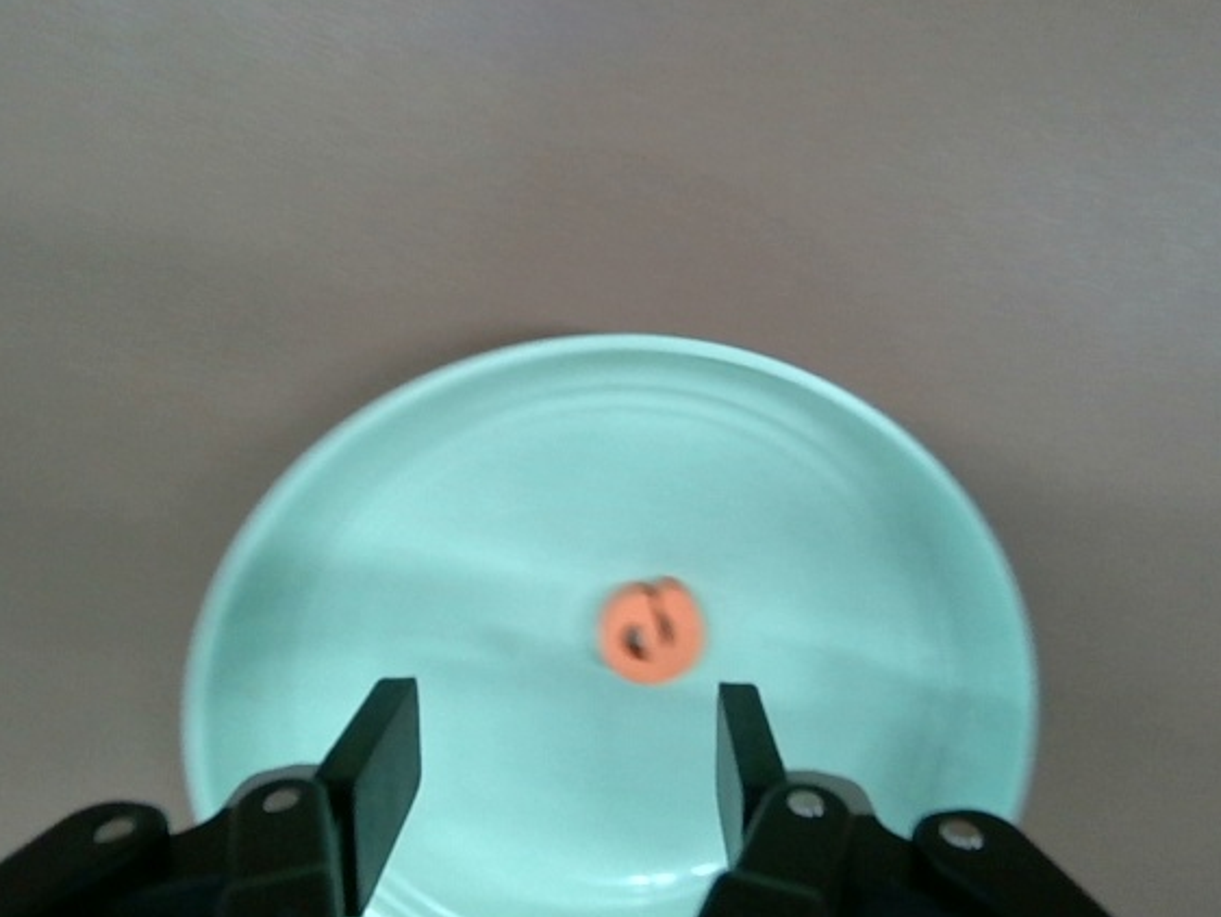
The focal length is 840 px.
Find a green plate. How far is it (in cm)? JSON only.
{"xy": [450, 542], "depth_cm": 20.4}
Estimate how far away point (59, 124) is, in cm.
18.8
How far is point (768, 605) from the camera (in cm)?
21.1
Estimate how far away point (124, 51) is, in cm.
18.6
